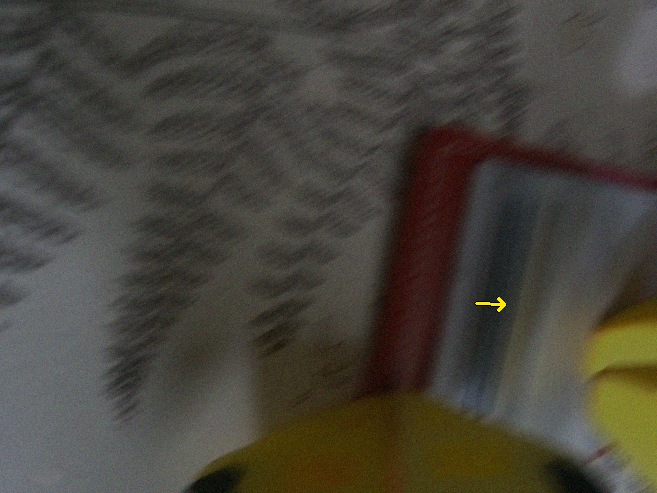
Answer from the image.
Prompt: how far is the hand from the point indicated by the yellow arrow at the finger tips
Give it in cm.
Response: 3.4

